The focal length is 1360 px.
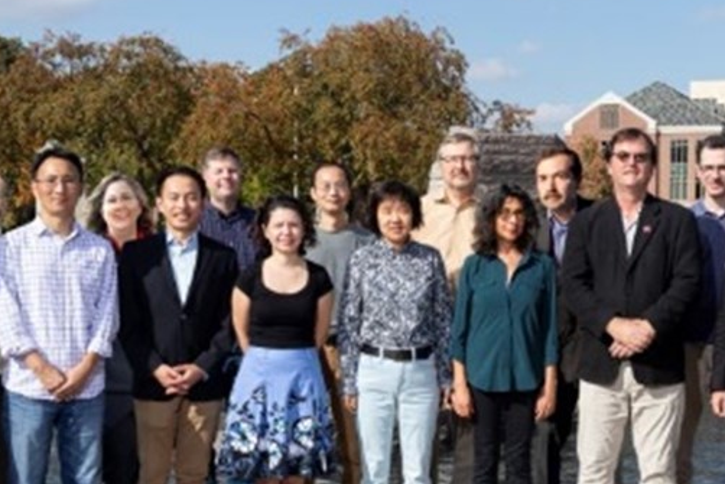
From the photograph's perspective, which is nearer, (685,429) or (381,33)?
(685,429)

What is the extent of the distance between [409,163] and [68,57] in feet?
45.6

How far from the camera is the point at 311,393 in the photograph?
6162mm

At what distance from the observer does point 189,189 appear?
6356 mm

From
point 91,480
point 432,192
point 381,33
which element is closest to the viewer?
point 91,480

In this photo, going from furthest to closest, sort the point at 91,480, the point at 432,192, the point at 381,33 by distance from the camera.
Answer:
the point at 381,33, the point at 432,192, the point at 91,480

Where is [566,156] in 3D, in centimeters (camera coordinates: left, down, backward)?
(-104, -44, -690)

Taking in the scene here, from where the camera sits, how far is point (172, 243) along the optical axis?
6432mm

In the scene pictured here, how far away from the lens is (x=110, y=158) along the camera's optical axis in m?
41.8

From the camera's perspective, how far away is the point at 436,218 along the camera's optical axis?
23.1 ft

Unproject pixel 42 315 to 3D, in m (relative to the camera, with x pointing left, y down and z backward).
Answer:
(1.37, 0.32, -5.92)

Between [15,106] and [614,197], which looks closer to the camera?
[614,197]

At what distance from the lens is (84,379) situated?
5.93 meters

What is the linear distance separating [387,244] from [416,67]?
106 feet

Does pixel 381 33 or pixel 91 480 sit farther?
pixel 381 33

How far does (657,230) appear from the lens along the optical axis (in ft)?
20.4

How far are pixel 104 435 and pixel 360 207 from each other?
2031 mm

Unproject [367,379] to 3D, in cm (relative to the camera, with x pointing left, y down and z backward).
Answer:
(-2, 64, -630)

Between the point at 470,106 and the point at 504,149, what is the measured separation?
95.3 feet

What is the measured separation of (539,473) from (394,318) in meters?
1.33

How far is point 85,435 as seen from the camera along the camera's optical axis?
19.7 feet

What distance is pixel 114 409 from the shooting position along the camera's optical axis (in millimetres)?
6609

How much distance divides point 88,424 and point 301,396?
0.93 m
